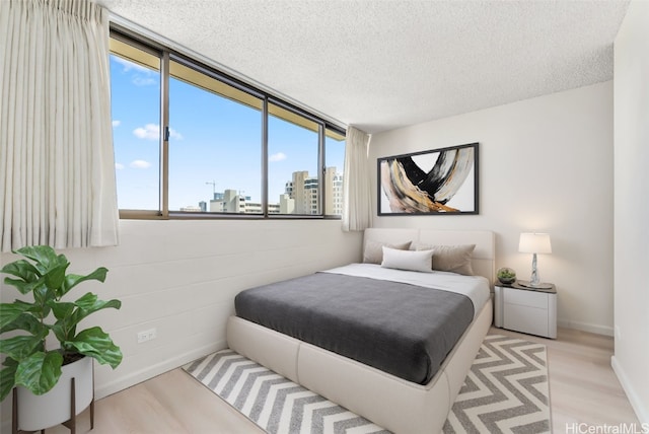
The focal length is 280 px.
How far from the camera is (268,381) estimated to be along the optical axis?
201 cm

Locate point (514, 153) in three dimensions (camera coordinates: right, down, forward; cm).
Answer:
(220, -73, 325)

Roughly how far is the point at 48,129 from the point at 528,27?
320cm

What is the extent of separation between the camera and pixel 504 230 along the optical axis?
3318mm

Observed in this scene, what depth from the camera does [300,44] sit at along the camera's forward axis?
222 cm

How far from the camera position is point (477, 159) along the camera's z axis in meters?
3.47

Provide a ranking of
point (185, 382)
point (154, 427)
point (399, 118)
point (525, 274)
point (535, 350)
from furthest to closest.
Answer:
point (399, 118)
point (525, 274)
point (535, 350)
point (185, 382)
point (154, 427)

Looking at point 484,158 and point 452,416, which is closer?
point 452,416

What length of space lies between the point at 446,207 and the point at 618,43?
2.07 meters

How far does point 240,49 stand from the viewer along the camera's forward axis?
2.30 metres

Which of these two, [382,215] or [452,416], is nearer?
[452,416]

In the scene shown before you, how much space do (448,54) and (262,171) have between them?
2.04 meters

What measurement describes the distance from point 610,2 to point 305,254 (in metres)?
3.16

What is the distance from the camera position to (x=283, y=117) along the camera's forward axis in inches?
134

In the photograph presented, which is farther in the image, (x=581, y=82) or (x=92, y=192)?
(x=581, y=82)

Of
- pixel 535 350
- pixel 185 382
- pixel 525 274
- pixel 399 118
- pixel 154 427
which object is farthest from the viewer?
pixel 399 118

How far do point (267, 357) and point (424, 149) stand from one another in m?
3.24

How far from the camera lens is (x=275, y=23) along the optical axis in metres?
2.00

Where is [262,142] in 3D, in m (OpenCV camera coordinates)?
(-0.68, -0.81, 3.05)

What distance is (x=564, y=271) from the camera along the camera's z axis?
2967 millimetres

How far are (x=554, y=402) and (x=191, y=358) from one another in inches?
102

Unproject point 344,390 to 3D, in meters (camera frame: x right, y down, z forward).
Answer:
(0.12, 1.05, 1.69)

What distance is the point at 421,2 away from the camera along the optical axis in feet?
5.85
